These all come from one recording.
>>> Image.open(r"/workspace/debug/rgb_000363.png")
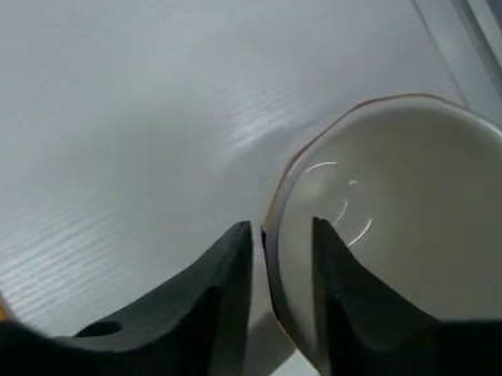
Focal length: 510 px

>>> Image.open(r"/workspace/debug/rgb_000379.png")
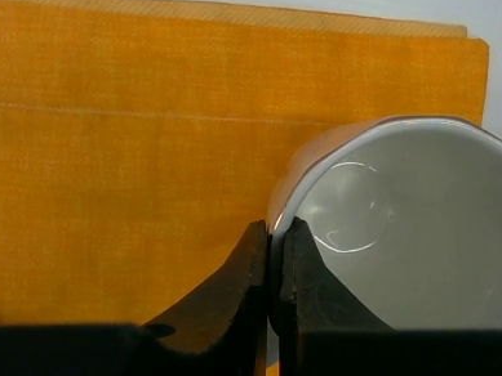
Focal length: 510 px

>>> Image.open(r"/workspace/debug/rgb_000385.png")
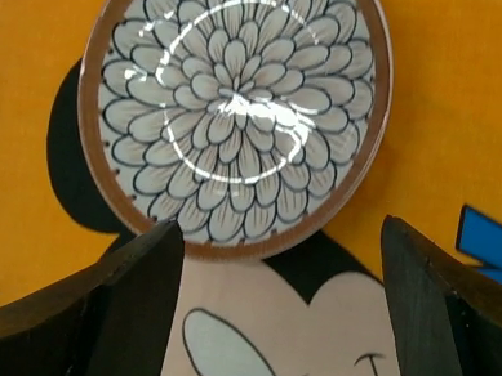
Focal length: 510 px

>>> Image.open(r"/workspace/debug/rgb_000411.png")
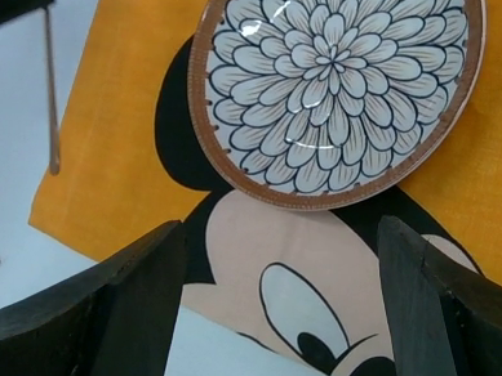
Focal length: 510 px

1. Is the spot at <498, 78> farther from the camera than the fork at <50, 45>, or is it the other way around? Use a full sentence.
Comparing the fork at <50, 45> and the spot at <498, 78>, the more distant object is the fork at <50, 45>.
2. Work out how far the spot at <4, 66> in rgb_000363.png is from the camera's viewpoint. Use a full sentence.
The spot at <4, 66> in rgb_000363.png sits 9.4 inches from the camera.
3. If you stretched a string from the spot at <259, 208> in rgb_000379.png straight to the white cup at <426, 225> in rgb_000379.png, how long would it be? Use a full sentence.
Measured in 3D, the distance from the spot at <259, 208> in rgb_000379.png to the white cup at <426, 225> in rgb_000379.png is 3.3 inches.
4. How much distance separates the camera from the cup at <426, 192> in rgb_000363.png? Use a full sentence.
The scene depth at the cup at <426, 192> in rgb_000363.png is 6.6 inches.
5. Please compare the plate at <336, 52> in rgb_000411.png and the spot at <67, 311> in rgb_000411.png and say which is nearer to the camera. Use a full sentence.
Between the spot at <67, 311> in rgb_000411.png and the plate at <336, 52> in rgb_000411.png, the nearer to the camera turns out to be the spot at <67, 311> in rgb_000411.png.
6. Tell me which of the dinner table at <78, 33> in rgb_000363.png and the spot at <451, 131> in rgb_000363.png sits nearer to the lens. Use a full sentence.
The dinner table at <78, 33> in rgb_000363.png and the spot at <451, 131> in rgb_000363.png differ in depth, and the closer of them is the spot at <451, 131> in rgb_000363.png.
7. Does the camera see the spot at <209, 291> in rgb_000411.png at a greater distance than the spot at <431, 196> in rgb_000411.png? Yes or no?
Yes.
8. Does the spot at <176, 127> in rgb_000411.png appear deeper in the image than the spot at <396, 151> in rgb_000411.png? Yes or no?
Yes.
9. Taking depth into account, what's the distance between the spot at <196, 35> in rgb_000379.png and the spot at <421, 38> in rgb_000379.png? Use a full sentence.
As the crow flies, the spot at <196, 35> in rgb_000379.png to the spot at <421, 38> in rgb_000379.png is 4.4 inches.
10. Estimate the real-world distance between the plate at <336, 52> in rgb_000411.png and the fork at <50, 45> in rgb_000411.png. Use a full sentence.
The 3D distance between the plate at <336, 52> in rgb_000411.png and the fork at <50, 45> in rgb_000411.png comes to 13.3 inches.
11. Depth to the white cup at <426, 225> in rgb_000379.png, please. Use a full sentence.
The depth of the white cup at <426, 225> in rgb_000379.png is 7.5 inches.
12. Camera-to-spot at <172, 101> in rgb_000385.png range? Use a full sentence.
The camera sees the spot at <172, 101> in rgb_000385.png at a depth of 13.5 inches.
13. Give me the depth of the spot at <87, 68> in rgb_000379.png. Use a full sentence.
The scene depth at the spot at <87, 68> in rgb_000379.png is 9.4 inches.
